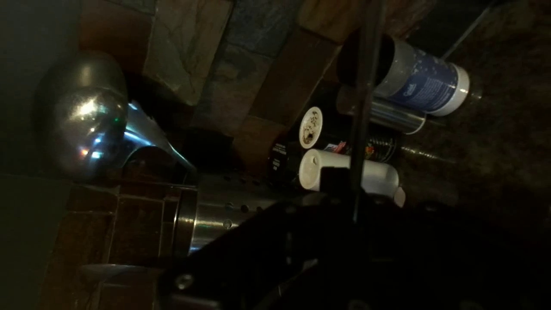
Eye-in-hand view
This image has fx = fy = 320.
Next, the distance between the big shiny ladle at [82, 116] and the caddy at [234, 210]. No need to be exact.
around 142 mm

How far does the camera sit from the big shiny ladle at [82, 116]? No need to be exact.
around 208 mm

Quick one: the caddy at [234, 210] or the surface at [177, 290], which is farther out from the camera?
the caddy at [234, 210]

